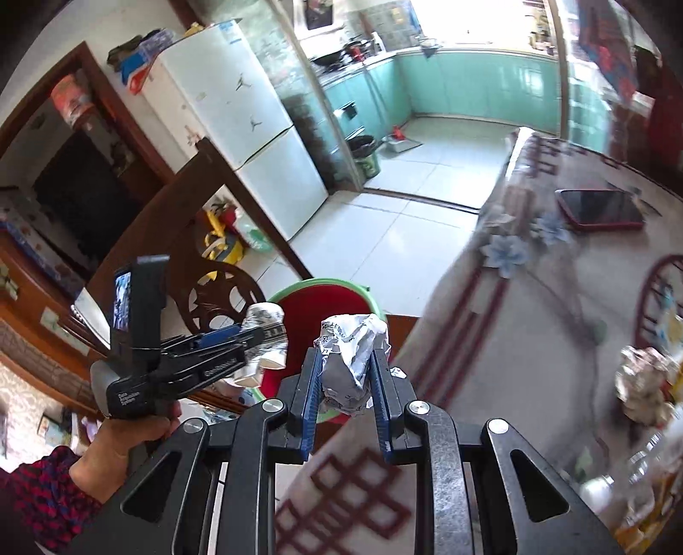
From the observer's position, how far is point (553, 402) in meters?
0.165

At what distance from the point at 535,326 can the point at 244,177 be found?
1469 millimetres

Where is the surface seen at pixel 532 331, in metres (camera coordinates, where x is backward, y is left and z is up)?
(-0.210, -0.189, -0.042)

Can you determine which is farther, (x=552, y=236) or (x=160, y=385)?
(x=552, y=236)

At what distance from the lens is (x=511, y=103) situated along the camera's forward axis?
1.509 m

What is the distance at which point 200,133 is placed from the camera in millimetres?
1081

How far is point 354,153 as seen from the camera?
1.628m

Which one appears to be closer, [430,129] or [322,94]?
[322,94]

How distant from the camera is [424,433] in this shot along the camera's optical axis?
0.225ft

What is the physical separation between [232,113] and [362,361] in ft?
4.829

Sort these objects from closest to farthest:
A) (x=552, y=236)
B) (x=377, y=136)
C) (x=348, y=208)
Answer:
(x=552, y=236) < (x=348, y=208) < (x=377, y=136)

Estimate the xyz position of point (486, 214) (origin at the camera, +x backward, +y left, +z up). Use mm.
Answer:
(-321, -202, 104)

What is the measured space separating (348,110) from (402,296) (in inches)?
58.00

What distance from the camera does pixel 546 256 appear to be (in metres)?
0.243

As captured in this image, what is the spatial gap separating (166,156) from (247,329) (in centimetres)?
176.2

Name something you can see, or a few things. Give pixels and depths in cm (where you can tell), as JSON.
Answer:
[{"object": "crumpled paper ball", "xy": [352, 354], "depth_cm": 11.8}, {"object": "red phone", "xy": [600, 209]}]

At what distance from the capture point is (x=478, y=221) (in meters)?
0.329

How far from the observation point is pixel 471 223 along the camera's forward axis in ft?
4.096
